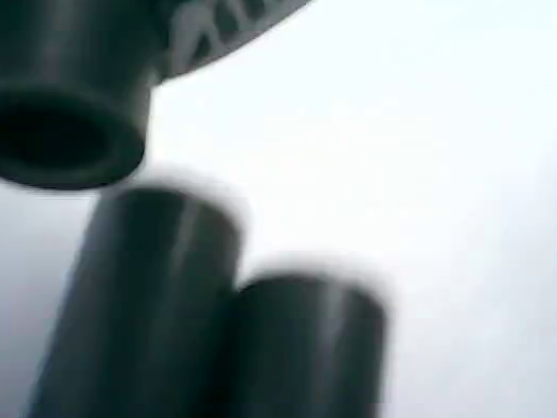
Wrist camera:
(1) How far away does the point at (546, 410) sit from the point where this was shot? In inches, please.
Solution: About 8.5 inches.
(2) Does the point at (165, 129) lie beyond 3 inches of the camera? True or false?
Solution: true
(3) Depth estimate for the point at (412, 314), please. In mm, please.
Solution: 191 millimetres from the camera.
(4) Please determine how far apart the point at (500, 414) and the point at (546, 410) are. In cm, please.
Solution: approx 2.1 centimetres
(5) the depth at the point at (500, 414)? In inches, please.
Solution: Somewhere near 8.5 inches.
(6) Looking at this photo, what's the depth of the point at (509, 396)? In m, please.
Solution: It's 0.212 metres away.
